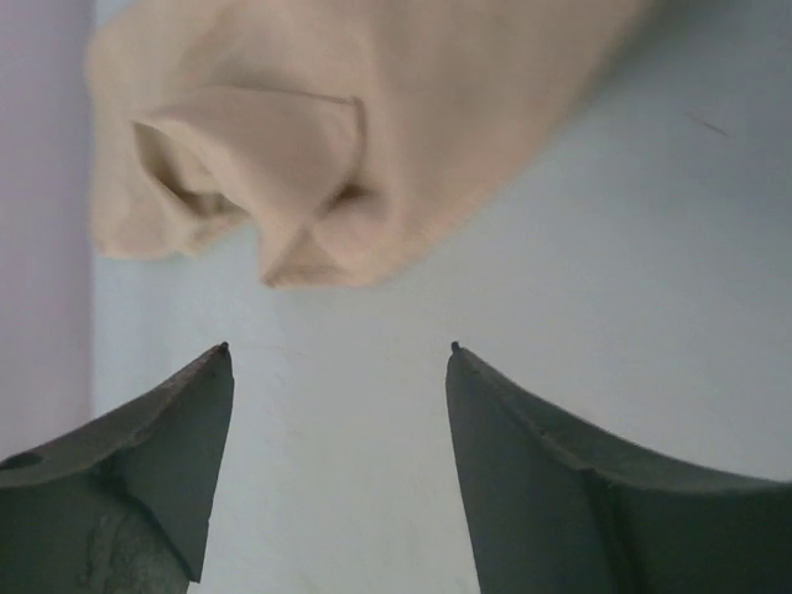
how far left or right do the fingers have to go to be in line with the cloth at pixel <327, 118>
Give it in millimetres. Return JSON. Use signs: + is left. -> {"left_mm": 8}
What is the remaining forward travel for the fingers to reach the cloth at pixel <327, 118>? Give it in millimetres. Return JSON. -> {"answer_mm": 181}
